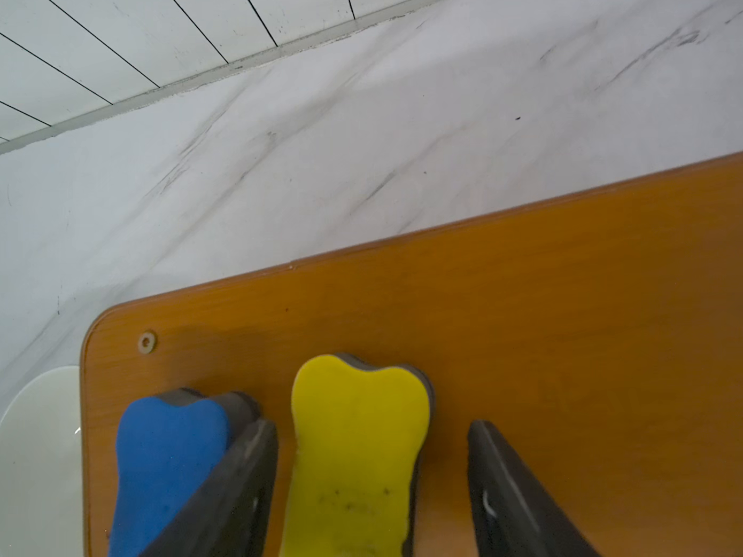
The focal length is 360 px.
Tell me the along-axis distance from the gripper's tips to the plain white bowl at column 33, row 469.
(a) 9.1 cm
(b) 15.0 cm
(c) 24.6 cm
(a) 9.1 cm
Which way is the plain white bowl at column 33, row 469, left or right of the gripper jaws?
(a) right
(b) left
(b) left
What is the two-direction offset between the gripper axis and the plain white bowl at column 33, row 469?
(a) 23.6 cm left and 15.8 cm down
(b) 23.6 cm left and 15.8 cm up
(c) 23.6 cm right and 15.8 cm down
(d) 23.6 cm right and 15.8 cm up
(a) 23.6 cm left and 15.8 cm down
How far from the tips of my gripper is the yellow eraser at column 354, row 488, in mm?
14 mm
